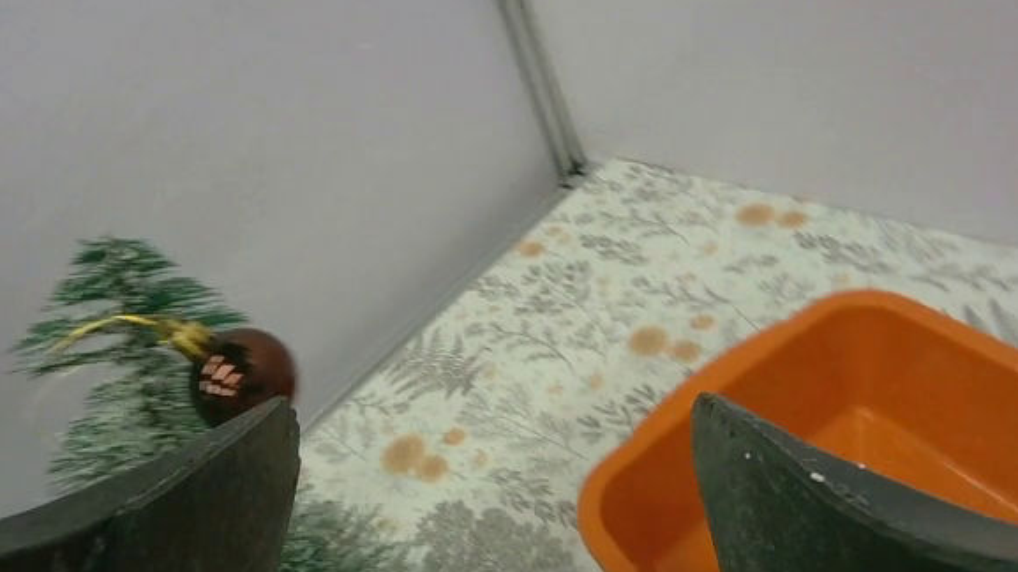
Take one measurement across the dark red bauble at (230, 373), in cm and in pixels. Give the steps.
Physical size ≈ 3.3 cm
Edges: (191, 388), (289, 353)
Size in pixels = √((289 - 191)² + (388 - 353)²) = 104 px
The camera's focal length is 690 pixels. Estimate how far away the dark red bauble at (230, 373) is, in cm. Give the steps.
Distance = focal length × physical size / size in pixels = 690 × 3.3 / 104 = 21.9 cm
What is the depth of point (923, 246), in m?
0.637
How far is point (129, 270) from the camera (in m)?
0.242
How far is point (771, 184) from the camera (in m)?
0.755
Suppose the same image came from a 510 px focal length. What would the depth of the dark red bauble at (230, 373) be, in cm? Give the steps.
Distance = focal length × physical size / size in pixels = 510 × 3.3 / 104 = 16.2 cm
